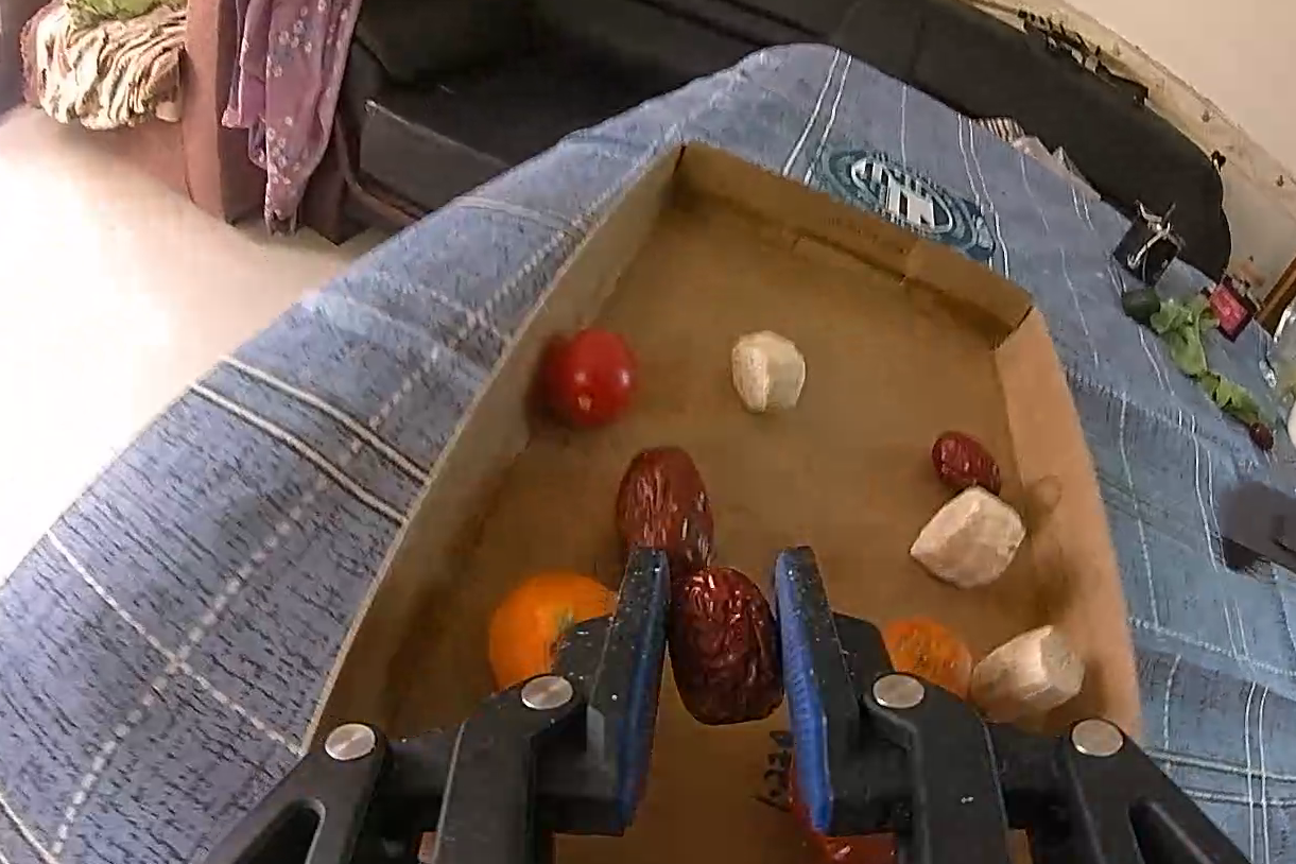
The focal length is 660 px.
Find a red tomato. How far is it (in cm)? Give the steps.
Position in the image: (590, 376)
Edge pixels: (572, 429), (599, 328)
Span in pixels = √((599 - 572)² + (429 - 328)²) = 105 px
Physical span ≈ 3.2 cm
Depth = focal length · physical span / span in pixels = 660 · 3.2 / 105 = 20.1 cm
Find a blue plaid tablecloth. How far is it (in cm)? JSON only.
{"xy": [197, 533], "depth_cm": 12.6}
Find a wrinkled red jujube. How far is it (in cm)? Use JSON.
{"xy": [725, 660], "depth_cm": 10.4}
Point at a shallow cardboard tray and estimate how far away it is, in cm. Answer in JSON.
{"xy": [1068, 427], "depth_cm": 25.4}
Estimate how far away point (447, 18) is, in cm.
112.4
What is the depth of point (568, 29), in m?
1.320
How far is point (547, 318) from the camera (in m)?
0.193
